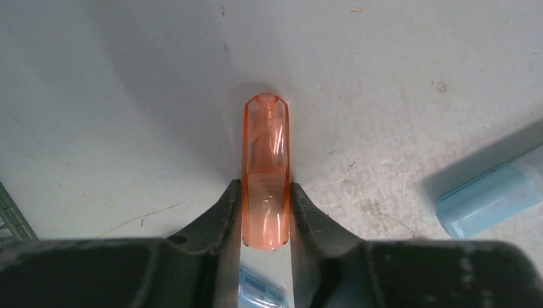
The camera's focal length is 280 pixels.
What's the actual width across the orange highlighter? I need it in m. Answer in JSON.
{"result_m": 0.024}
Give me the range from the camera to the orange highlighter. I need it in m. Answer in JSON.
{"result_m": 0.134}
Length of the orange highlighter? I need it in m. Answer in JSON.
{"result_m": 0.080}
